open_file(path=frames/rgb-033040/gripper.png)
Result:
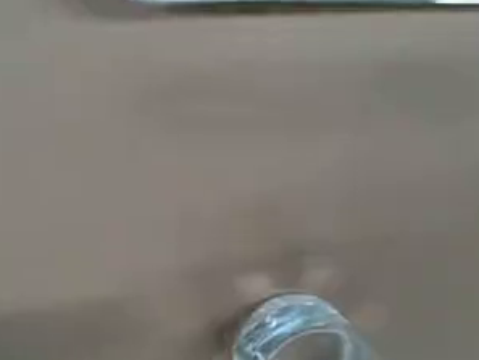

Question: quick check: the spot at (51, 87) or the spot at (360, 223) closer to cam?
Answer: the spot at (51, 87)

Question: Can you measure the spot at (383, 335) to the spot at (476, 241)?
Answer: 6.3 cm

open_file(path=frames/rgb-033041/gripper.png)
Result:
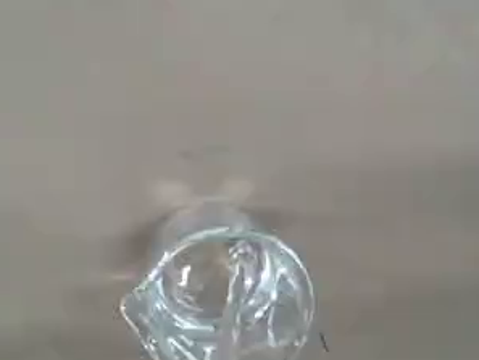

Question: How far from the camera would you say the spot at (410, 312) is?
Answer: 29.7 cm

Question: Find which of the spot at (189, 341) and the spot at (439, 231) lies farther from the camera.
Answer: the spot at (439, 231)

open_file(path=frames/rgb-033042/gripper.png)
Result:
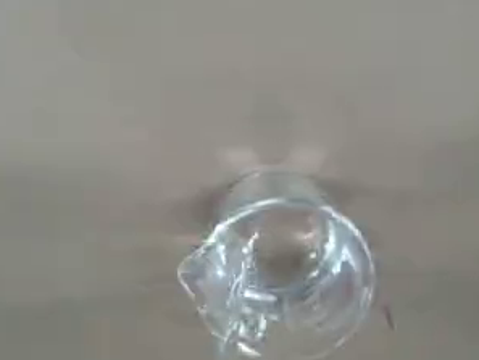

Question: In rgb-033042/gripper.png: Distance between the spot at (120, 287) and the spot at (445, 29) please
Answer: 18.0 cm

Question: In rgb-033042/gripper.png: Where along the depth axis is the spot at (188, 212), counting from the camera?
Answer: 27.5 cm

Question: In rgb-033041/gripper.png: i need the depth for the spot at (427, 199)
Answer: 29.1 cm

